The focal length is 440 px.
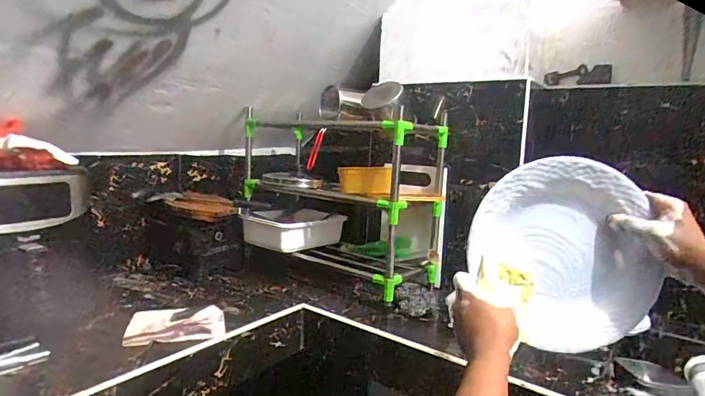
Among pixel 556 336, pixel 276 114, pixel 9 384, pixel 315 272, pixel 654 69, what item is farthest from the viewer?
pixel 276 114

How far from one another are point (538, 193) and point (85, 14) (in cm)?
86.6

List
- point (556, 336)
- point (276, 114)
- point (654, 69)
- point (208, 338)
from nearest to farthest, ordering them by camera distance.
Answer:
1. point (556, 336)
2. point (208, 338)
3. point (654, 69)
4. point (276, 114)

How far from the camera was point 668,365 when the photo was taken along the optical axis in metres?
1.051

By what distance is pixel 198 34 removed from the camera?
3.454 ft

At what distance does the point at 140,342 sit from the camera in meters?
0.891

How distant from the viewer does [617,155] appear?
1158mm

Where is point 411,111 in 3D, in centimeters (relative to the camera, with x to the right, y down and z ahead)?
(17.8, -26.4, 132.9)

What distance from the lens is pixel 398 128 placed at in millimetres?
1014

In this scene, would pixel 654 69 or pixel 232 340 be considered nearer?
pixel 232 340

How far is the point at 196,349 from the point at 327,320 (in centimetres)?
32.9

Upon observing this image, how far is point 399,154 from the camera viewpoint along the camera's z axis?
125.0 centimetres

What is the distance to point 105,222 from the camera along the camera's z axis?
127.4 centimetres

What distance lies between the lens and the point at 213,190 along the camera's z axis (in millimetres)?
1537

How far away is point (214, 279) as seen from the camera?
50.65 inches

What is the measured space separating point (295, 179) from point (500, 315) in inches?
34.69

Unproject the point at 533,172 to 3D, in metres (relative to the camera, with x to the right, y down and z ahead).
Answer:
(0.243, -0.034, 0.586)

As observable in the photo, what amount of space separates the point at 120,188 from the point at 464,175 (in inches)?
39.77

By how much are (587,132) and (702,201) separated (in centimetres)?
31.0

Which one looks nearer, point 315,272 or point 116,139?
point 116,139

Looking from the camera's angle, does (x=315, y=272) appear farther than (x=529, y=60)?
Yes

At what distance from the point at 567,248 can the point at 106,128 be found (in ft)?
3.745

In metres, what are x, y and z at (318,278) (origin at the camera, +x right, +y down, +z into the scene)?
(-0.109, 0.263, 1.420)
